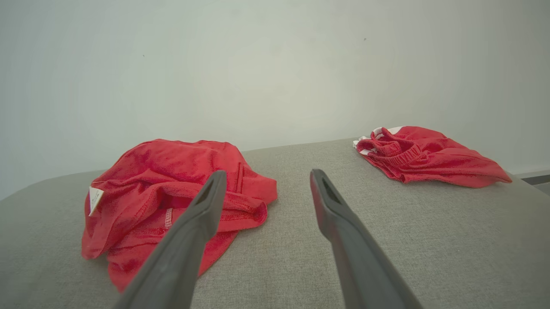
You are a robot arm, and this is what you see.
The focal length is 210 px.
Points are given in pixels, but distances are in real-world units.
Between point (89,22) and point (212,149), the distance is 57.2 cm.
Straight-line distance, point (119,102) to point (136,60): 13.6 cm.
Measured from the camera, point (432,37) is 51.4 cm away.
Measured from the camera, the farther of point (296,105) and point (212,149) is point (296,105).
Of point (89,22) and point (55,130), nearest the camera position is point (89,22).
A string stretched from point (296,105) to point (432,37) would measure 38.6 cm.
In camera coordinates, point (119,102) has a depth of 58.9 cm.
